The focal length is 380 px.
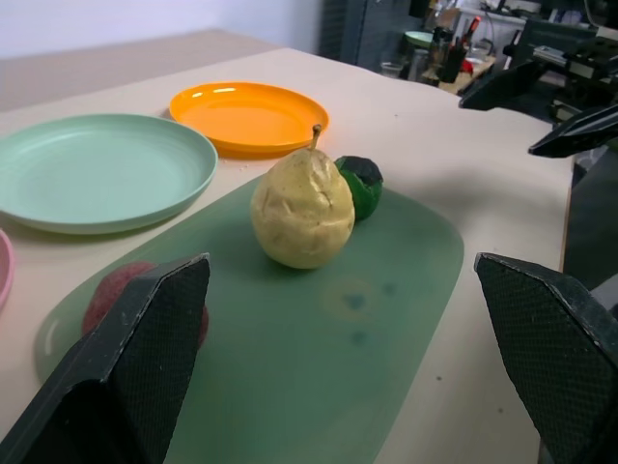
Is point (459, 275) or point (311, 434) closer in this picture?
point (311, 434)

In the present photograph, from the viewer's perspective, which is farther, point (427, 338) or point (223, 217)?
point (223, 217)

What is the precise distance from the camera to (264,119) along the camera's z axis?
48.6cm

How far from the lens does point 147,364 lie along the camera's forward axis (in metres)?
0.07

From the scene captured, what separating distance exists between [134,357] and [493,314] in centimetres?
8.0

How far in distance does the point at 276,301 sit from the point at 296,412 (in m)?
0.08

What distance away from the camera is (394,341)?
243mm

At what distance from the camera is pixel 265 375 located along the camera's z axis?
21.2cm

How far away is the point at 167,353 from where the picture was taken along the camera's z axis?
7.4cm

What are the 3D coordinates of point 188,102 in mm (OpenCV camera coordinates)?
(-150, -163, 472)

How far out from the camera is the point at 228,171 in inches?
14.99

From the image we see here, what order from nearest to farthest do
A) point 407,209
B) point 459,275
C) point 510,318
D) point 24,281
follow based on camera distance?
point 510,318
point 24,281
point 459,275
point 407,209

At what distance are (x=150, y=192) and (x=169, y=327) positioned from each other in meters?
0.28

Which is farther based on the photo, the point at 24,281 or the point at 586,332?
the point at 24,281

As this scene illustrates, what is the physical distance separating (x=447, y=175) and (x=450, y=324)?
22.7cm

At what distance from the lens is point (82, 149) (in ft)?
1.20

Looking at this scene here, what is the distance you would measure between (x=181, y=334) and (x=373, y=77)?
0.74 meters

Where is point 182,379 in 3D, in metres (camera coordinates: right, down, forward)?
(-0.027, 0.031, 0.082)

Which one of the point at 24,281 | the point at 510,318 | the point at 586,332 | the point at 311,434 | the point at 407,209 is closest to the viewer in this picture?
the point at 586,332

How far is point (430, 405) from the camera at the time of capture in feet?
0.70

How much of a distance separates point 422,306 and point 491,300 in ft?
0.60

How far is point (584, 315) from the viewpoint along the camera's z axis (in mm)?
65

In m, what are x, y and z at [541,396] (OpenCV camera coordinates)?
(0.046, 0.032, 0.075)
